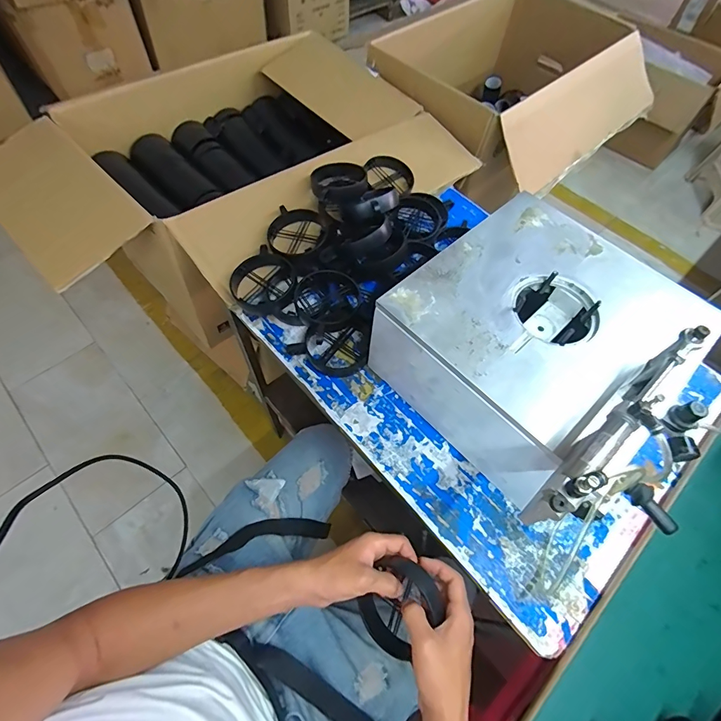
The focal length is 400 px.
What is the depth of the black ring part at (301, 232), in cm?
66.3
